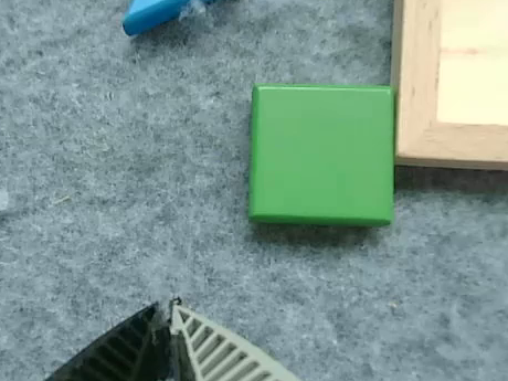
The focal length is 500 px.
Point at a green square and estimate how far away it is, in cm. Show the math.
Location: (321, 169)
Edges: (252, 154), (394, 156)
Size in pixels = √((394 − 252)² + (156 − 154)²) = 142 px
True size ≈ 3.5 cm
Depth = focal length × true size / size in pixels = 500 × 3.5 / 142 = 12.3 cm
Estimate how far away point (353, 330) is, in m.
0.13
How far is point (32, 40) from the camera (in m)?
0.14
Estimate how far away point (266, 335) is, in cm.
13.2
